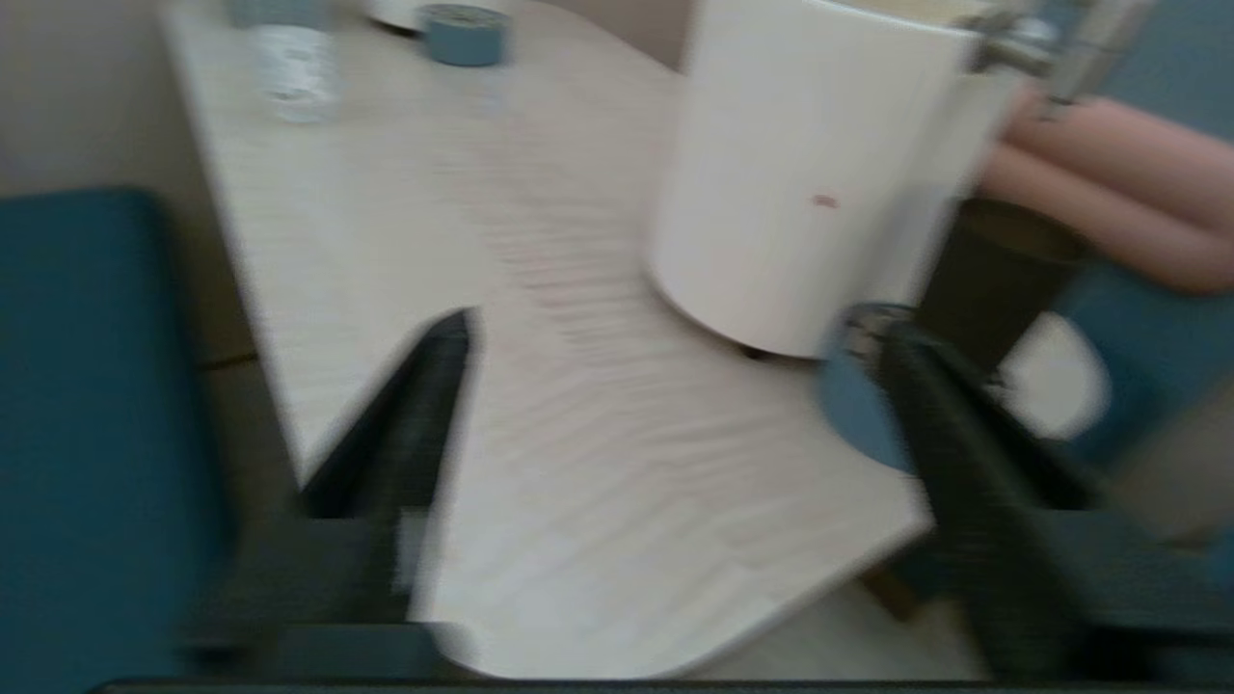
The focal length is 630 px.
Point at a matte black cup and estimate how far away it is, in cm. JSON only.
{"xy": [1013, 256], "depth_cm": 34.7}
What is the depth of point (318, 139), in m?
0.722
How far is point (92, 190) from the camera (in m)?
1.071
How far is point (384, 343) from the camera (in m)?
0.474
